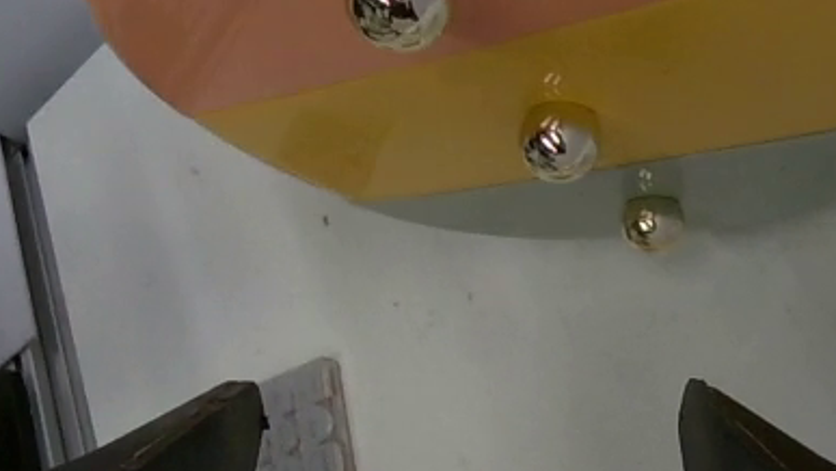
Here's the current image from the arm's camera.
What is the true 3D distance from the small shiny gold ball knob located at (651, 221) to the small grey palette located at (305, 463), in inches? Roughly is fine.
9
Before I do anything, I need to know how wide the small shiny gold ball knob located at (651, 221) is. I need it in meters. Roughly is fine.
0.02
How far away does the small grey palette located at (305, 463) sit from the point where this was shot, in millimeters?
419
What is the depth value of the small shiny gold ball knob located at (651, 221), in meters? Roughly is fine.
0.29
